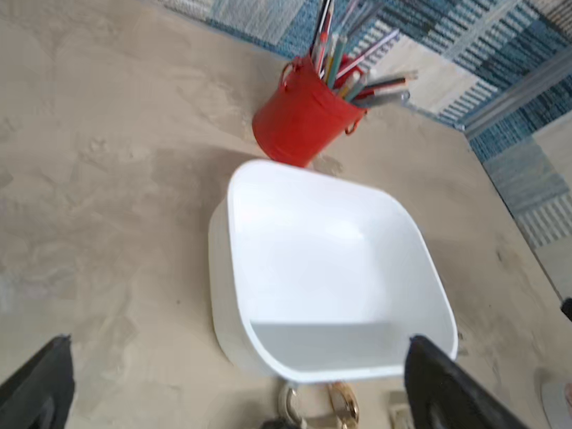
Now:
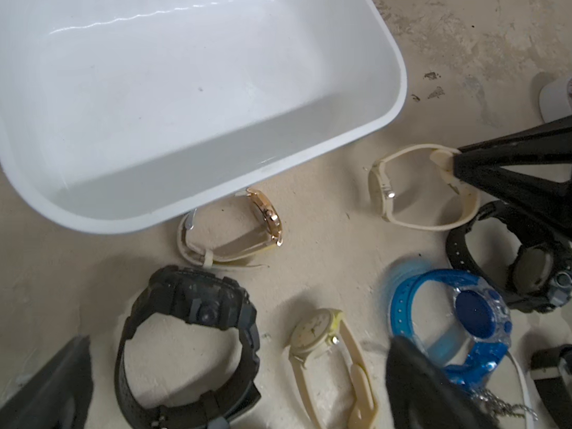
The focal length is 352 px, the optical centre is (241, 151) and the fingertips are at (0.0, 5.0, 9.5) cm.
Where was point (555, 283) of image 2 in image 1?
out of view
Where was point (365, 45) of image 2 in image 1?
[422, 295]
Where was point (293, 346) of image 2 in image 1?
out of view
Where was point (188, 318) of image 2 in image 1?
out of view
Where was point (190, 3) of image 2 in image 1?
[323, 225]
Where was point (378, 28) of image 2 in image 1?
[437, 287]
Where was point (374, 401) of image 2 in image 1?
out of view
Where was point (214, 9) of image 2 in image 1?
[334, 234]
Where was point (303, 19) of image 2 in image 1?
[379, 257]
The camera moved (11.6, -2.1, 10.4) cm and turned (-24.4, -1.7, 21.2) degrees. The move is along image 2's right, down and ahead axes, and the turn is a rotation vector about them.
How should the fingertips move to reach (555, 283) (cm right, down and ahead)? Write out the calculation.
Match in image 1: out of view, so can't triangulate
Depth by eye ≈ 23.4 cm
Right of the camera ≈ 21.0 cm
Down from the camera ≈ 8.3 cm
From the fingertips = (right, down, depth) - fingertips = (21.0, 8.3, 23.4) - (0.0, 5.0, 9.5) = (21.0, 3.3, 13.9) cm
Would the fingertips close on that exact spot? no
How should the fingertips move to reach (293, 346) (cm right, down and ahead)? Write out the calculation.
Match in image 1: out of view, so can't triangulate
Depth by eye ≈ 20.3 cm
Right of the camera ≈ 3.0 cm
Down from the camera ≈ 10.5 cm
From the fingertips = (right, down, depth) - fingertips = (3.0, 10.5, 20.3) - (0.0, 5.0, 9.5) = (3.0, 5.5, 10.8) cm
Would the fingertips close on that exact spot? no
